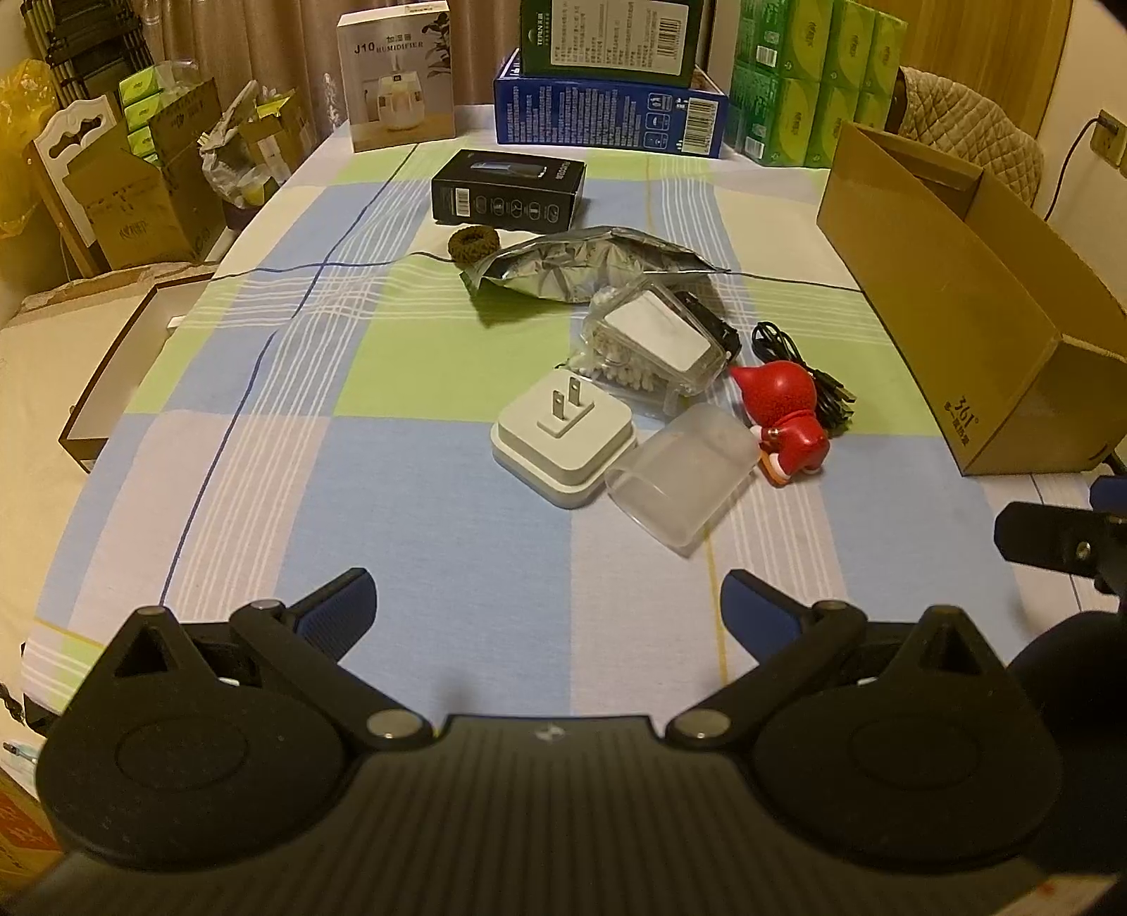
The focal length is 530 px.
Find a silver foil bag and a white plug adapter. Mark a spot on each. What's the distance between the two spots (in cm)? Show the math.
Silver foil bag: at (573, 265), depth ≈ 35.3 cm
White plug adapter: at (561, 434), depth ≈ 26.5 cm
Gap in the image plane ≈ 12.1 cm
Depth gap = 35.3 - 26.5 = 8.8 cm
Straight-line distance = √(gap in the image plane² + depth gap²) = √(12.1² + 8.8²) = 15.0 cm
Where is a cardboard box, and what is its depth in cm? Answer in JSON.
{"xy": [972, 306], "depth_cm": 26.3}
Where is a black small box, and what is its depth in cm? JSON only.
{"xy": [483, 186], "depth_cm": 41.0}
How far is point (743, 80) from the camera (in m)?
0.522
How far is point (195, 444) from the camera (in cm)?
29.0
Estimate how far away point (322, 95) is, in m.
1.273
